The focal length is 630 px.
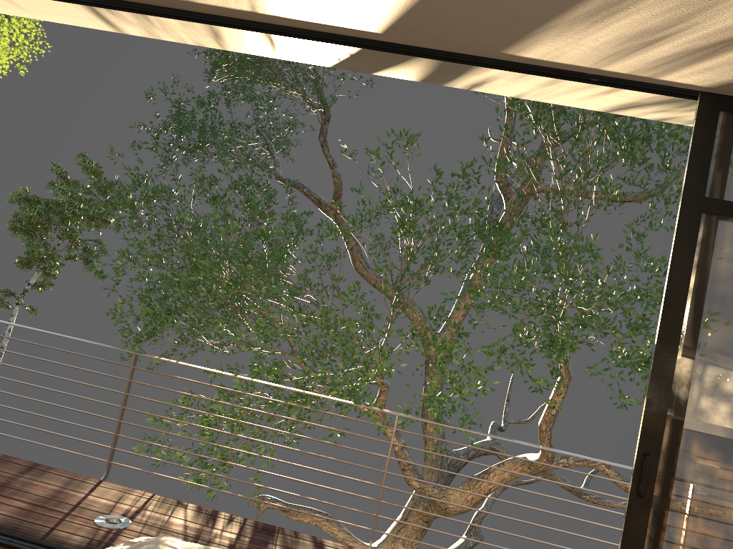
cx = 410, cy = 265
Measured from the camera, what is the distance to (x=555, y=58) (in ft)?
8.34

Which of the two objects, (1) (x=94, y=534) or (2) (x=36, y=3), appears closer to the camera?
(1) (x=94, y=534)

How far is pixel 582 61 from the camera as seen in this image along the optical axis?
251cm

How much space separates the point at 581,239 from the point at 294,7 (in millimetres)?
4361

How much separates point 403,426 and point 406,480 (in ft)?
12.4

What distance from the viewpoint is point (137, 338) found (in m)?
9.77

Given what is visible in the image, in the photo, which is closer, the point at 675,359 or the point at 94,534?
the point at 675,359

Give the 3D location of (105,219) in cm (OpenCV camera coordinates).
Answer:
(-1010, -152, 2094)

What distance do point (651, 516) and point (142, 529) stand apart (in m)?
2.42

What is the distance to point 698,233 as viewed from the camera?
2.55 m

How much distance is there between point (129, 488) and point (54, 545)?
35.3 inches

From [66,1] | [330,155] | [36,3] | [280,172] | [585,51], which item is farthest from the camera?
[280,172]

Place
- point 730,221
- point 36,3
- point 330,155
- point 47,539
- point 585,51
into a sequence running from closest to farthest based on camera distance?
point 585,51 → point 730,221 → point 47,539 → point 36,3 → point 330,155

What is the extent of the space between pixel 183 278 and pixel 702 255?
6440mm

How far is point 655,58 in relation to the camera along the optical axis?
231cm

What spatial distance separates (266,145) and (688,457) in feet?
35.6

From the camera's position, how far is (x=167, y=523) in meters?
3.31

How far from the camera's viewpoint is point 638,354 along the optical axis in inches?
245

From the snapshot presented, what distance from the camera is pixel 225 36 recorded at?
3319 mm

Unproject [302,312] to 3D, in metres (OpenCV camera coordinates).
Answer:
(-1.33, 0.59, 7.77)

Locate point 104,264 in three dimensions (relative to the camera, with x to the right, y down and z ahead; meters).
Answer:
(-4.14, 0.00, 8.55)

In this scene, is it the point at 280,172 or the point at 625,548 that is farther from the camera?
the point at 280,172

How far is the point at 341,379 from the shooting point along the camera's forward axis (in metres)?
6.20
